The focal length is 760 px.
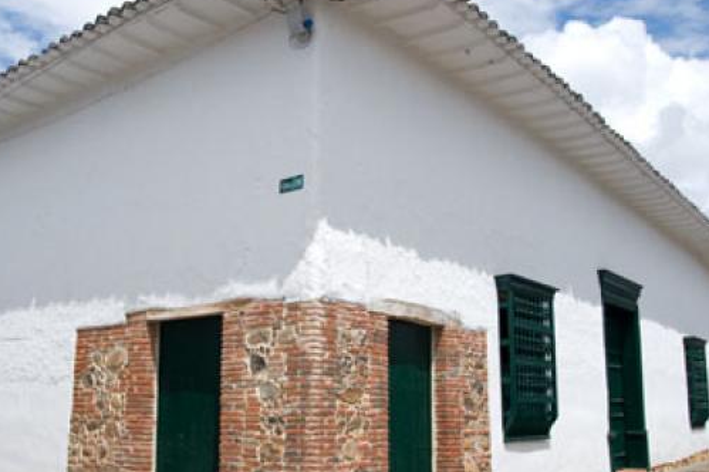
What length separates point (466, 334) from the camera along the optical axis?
7.00 m

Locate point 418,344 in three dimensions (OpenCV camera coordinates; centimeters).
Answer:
(54, 94, 661)

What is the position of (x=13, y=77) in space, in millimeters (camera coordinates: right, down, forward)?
(-3333, -1549, 7275)

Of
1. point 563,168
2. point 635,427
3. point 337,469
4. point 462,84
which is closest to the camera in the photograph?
point 337,469

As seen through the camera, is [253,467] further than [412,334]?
No

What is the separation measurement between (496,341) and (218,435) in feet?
9.79

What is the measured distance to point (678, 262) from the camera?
14.4 metres

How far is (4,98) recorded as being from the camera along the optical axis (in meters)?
7.71

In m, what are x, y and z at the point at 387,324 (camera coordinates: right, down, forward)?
(0.25, 0.70, 6.00)

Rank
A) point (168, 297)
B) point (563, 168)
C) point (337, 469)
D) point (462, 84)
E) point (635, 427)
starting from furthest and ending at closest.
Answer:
1. point (635, 427)
2. point (563, 168)
3. point (462, 84)
4. point (168, 297)
5. point (337, 469)

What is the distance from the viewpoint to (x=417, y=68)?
6.95 m

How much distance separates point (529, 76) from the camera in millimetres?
7427

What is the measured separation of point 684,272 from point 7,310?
468 inches

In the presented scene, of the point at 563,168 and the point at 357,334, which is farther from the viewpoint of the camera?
the point at 563,168

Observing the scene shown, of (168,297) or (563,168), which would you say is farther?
(563,168)

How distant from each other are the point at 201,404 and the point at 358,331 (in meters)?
1.48

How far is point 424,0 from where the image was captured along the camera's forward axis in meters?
6.00

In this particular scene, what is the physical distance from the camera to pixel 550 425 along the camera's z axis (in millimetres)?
8203

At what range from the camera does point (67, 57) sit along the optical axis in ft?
22.5

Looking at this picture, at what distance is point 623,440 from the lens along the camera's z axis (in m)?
11.3

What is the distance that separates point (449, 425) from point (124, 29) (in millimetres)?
4367

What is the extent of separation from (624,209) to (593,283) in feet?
7.50

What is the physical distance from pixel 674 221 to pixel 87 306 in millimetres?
9882
